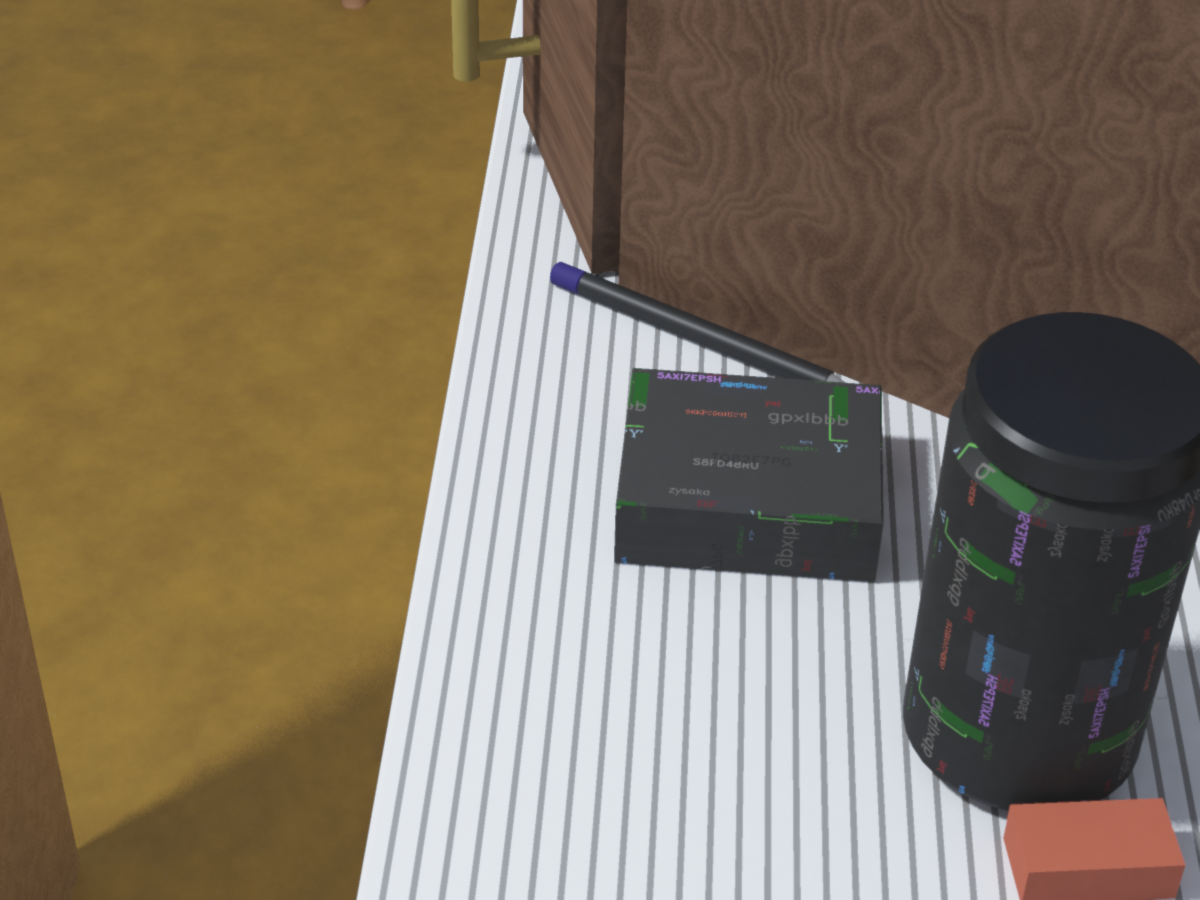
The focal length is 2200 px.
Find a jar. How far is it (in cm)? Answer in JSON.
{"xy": [1055, 559], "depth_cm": 59.1}
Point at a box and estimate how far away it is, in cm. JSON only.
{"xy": [751, 475], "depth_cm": 73.6}
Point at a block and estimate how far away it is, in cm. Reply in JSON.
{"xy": [1093, 850], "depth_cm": 63.5}
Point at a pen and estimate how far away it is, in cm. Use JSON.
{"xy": [687, 325], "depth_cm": 83.1}
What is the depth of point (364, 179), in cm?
222.4
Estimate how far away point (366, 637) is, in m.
1.74
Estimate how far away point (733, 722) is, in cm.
69.1
